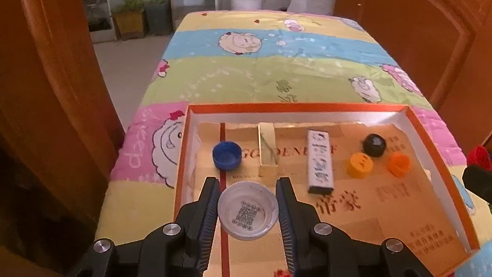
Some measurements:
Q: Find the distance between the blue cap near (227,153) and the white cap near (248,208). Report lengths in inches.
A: approximately 5.0 inches
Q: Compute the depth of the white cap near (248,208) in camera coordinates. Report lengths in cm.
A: approximately 11.5 centimetres
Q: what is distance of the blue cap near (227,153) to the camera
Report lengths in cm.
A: approximately 23.8 centimetres
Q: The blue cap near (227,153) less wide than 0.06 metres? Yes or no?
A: yes
